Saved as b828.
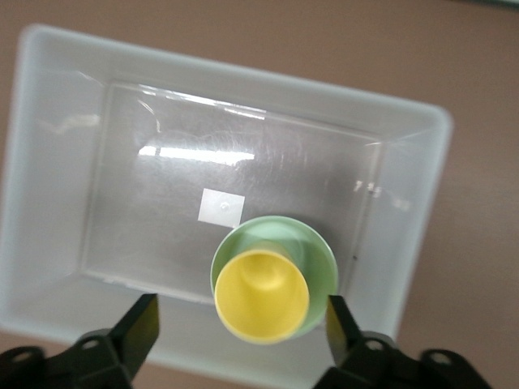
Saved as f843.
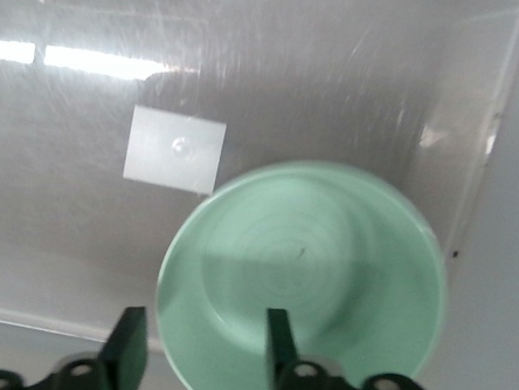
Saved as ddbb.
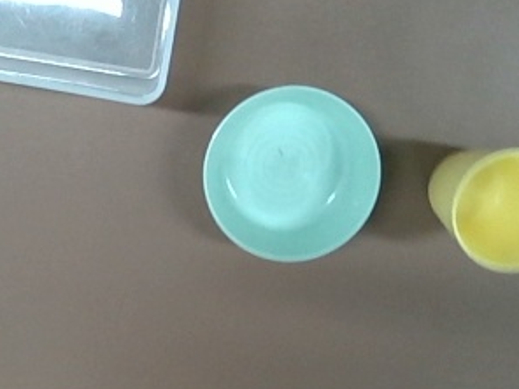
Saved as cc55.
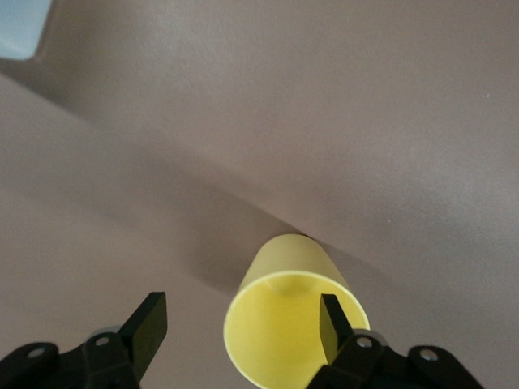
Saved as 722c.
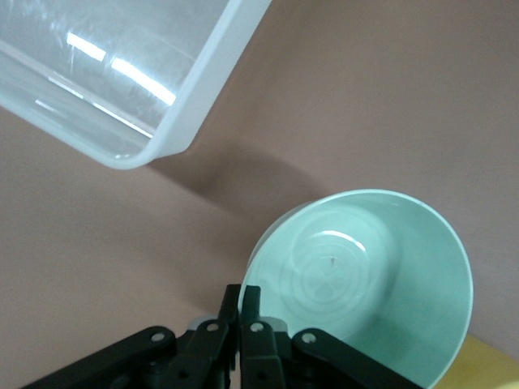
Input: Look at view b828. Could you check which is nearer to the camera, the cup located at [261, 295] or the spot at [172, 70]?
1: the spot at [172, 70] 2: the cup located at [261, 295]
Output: 1: the spot at [172, 70]
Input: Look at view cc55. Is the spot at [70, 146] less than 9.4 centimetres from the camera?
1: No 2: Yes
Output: 1: No
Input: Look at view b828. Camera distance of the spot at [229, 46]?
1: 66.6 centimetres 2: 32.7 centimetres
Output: 2: 32.7 centimetres
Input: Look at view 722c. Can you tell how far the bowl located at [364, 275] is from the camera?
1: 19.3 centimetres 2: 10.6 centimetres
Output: 1: 19.3 centimetres
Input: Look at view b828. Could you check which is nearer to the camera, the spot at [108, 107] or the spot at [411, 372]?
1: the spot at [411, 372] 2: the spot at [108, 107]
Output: 1: the spot at [411, 372]
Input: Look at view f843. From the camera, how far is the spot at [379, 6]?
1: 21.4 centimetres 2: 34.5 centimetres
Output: 1: 21.4 centimetres
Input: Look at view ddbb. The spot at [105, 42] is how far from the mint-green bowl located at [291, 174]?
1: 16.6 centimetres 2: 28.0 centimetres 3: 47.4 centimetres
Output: 1: 16.6 centimetres
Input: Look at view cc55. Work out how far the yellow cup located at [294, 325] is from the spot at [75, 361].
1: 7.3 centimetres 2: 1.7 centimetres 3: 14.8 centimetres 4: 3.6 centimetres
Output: 3: 14.8 centimetres
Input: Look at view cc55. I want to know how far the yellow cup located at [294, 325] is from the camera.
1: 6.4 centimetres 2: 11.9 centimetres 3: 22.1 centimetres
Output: 3: 22.1 centimetres
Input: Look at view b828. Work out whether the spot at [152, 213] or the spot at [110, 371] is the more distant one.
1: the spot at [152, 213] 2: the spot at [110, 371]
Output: 1: the spot at [152, 213]
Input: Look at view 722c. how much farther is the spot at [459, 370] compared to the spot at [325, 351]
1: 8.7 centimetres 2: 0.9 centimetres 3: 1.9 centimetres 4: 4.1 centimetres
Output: 1: 8.7 centimetres
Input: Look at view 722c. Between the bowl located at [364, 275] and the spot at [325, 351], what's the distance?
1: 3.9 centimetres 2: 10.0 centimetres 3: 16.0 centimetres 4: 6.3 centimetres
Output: 2: 10.0 centimetres
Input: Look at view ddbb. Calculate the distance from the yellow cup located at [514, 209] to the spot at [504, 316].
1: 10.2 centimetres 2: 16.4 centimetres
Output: 1: 10.2 centimetres
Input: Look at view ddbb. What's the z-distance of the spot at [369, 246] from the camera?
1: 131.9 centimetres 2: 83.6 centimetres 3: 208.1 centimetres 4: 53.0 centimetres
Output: 4: 53.0 centimetres
